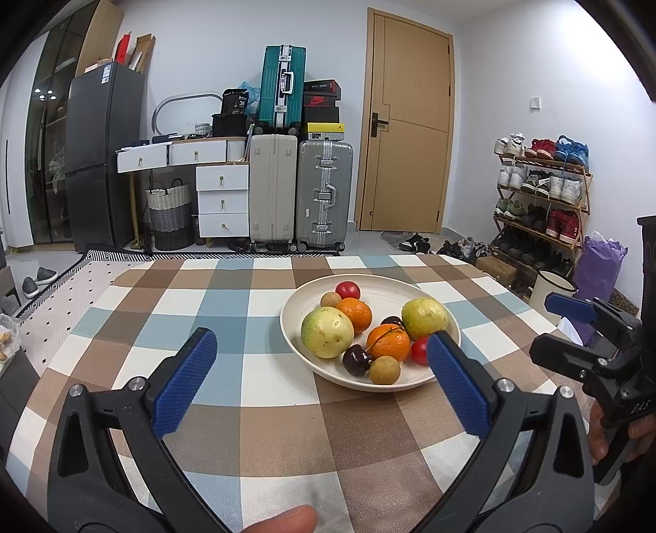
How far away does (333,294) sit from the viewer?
34.1 centimetres

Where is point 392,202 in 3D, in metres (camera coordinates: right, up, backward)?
(0.760, 0.584, -2.578)

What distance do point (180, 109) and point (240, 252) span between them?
1.477 meters

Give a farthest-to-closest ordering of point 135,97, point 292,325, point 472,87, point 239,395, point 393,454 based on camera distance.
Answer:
point 472,87 → point 135,97 → point 292,325 → point 239,395 → point 393,454

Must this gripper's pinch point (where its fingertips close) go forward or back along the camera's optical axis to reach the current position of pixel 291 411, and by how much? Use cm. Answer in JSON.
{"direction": "forward", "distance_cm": 8.2}

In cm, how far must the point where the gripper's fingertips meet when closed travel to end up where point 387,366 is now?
14.0

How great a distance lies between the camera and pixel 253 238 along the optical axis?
1.897m

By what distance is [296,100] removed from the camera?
5.550ft

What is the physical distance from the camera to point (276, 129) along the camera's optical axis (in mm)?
1761

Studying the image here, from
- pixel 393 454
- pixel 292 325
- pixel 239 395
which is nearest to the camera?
pixel 393 454

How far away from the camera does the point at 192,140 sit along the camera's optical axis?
1.532 metres

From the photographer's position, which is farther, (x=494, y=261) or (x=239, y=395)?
(x=494, y=261)

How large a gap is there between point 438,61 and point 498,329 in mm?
3058

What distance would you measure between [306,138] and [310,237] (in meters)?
0.777

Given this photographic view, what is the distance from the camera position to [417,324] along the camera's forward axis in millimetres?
289

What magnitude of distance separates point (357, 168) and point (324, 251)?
0.987 m

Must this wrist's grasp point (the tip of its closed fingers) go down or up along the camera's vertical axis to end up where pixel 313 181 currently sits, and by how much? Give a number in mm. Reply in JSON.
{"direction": "up", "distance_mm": 580}

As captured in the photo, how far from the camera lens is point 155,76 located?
1.549 m

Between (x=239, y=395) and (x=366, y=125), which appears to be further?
(x=366, y=125)

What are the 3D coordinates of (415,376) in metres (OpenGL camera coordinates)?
(0.108, -0.137, -0.251)

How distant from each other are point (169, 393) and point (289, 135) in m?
1.824

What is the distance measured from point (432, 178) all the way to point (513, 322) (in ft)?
8.444

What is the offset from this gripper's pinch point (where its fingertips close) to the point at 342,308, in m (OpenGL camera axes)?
(0.028, -0.030, -0.183)

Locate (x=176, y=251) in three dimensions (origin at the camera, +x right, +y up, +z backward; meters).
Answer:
(-1.198, 0.050, -1.861)

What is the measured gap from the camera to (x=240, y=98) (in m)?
1.638

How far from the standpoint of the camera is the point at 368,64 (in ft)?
6.408

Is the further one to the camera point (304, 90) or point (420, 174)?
point (420, 174)
